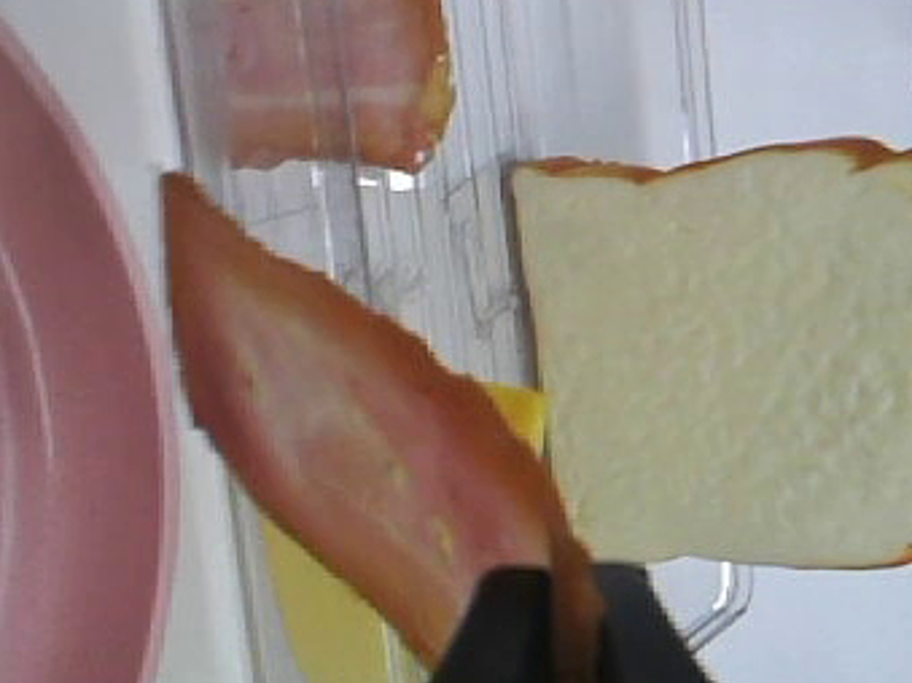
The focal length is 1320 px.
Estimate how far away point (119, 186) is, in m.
0.256
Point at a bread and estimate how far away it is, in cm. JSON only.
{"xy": [808, 345], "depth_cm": 31.3}
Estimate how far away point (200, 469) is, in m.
0.272
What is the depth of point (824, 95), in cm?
51.8
